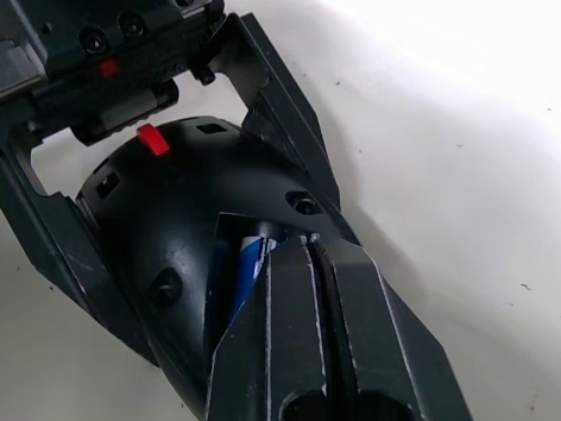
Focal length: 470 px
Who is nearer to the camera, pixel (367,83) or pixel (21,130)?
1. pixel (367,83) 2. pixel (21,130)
2
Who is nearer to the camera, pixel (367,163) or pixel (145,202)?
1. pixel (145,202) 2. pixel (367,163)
1
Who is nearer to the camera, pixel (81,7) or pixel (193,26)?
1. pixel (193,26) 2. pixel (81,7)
2
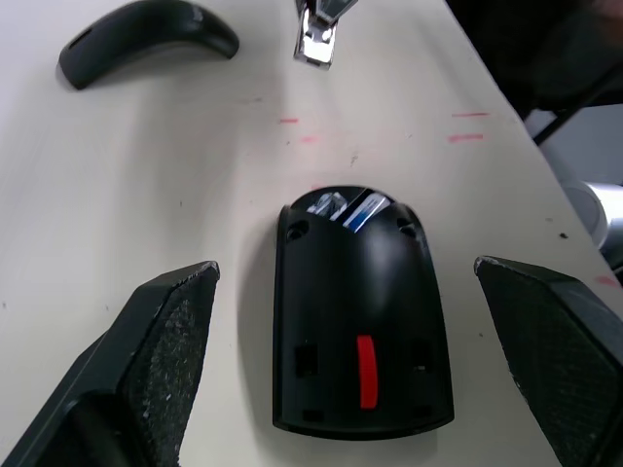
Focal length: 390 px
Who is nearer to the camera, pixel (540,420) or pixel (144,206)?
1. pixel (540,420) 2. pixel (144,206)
1
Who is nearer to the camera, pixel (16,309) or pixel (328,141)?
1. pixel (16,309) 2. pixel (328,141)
1
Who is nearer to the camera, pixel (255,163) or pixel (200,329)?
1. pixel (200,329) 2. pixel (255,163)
1
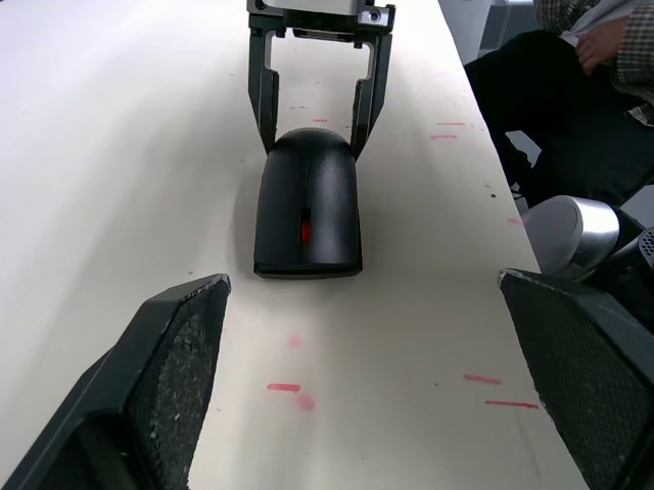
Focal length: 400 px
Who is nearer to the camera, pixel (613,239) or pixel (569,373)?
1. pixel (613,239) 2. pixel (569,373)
2
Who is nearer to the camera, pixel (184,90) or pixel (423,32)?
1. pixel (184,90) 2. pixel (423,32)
1
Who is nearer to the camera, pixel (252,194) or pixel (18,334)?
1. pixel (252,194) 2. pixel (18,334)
2
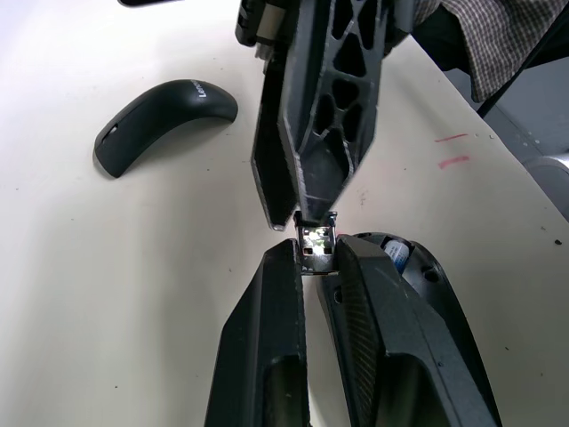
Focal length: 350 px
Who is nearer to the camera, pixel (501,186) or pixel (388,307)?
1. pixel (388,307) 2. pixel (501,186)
1
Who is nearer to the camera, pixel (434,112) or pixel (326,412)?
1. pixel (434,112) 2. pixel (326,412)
2
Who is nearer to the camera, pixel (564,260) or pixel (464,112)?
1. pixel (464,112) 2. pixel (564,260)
2
